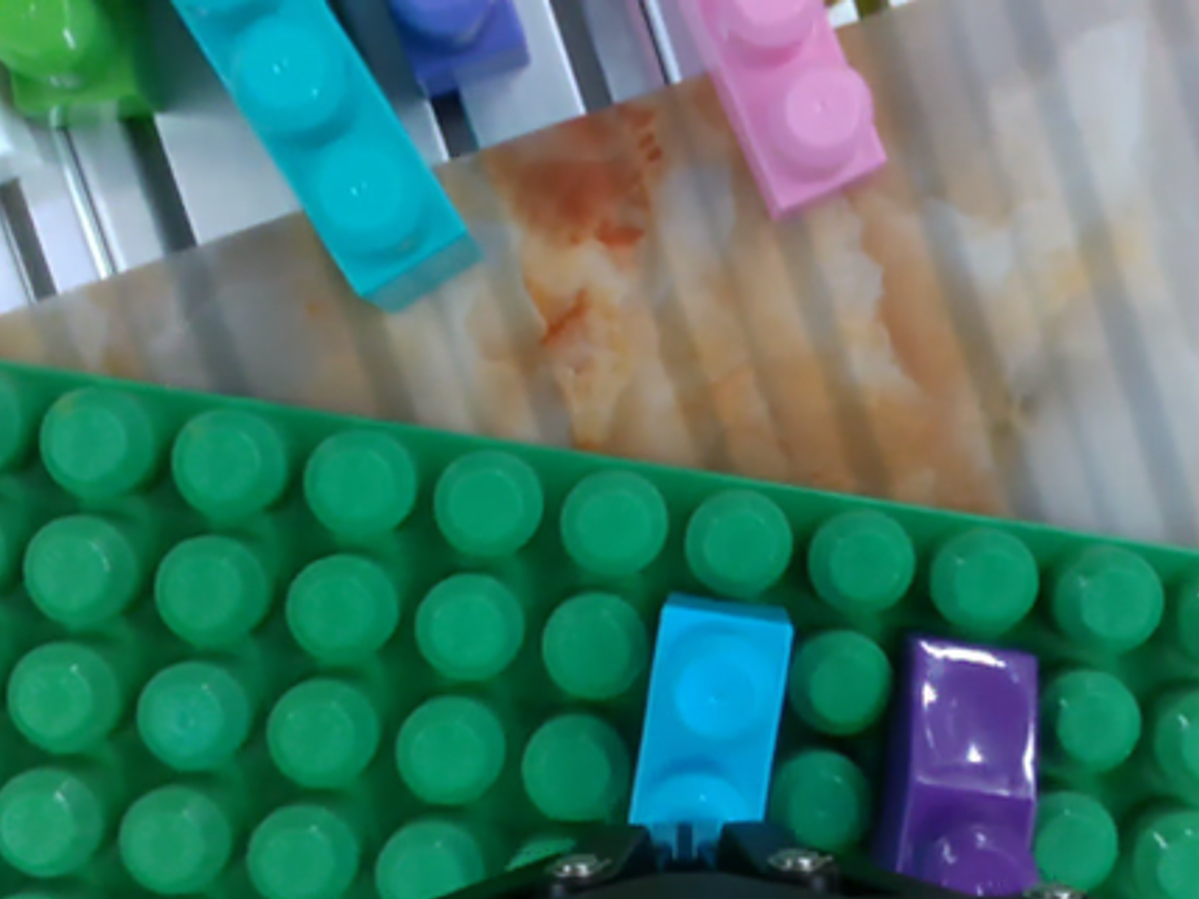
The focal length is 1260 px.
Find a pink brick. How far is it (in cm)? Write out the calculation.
Location: (788, 102)
Edge pixels: (727, 110), (845, 58)
Apparent size = √((845 - 727)² + (110 - 58)²) = 129 px
Actual size ≈ 3.3 cm
Depth = focal length · actual size / apparent size = 1260 · 3.3 / 129 = 32.2 cm
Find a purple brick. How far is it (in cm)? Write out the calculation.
Location: (959, 763)
Edge pixels: (889, 756), (1036, 779)
Apparent size = √((1036 - 889)² + (779 - 756)²) = 149 px
Actual size ≈ 3.5 cm
Depth = focal length · actual size / apparent size = 1260 · 3.5 / 149 = 29.6 cm
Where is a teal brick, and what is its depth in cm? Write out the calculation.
Location: (320, 141)
Edge pixels: (274, 162), (383, 93)
Apparent size = √((383 - 274)² + (162 - 93)²) = 129 px
Actual size ≈ 3.1 cm
Depth = focal length · actual size / apparent size = 1260 · 3.1 / 129 = 30.3 cm
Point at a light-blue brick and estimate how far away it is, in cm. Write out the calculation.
Location: (707, 712)
Edge pixels: (646, 716), (774, 736)
Apparent size = √((774 - 646)² + (736 - 716)²) = 130 px
Actual size ≈ 3.0 cm
Depth = focal length · actual size / apparent size = 1260 · 3.0 / 130 = 29.1 cm
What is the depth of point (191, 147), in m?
0.346
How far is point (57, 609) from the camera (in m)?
0.309
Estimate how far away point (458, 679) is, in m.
0.326
